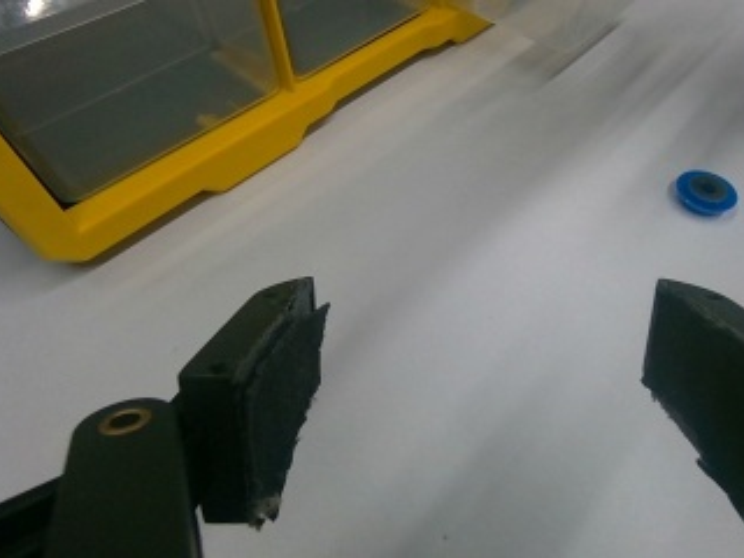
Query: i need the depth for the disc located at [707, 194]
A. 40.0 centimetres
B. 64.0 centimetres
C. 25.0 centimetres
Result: C. 25.0 centimetres
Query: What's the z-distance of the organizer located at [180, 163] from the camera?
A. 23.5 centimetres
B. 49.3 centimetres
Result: A. 23.5 centimetres
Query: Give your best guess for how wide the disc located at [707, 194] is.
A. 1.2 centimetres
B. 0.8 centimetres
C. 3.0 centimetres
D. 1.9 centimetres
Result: C. 3.0 centimetres
